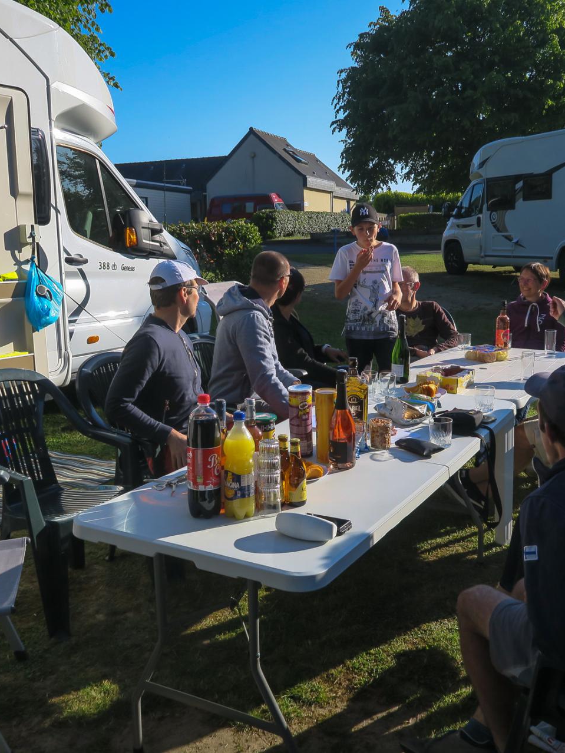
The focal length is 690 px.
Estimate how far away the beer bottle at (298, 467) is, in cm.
224.6
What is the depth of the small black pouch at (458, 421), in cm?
302.0
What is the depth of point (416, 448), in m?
2.740
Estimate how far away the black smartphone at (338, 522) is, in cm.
203.3
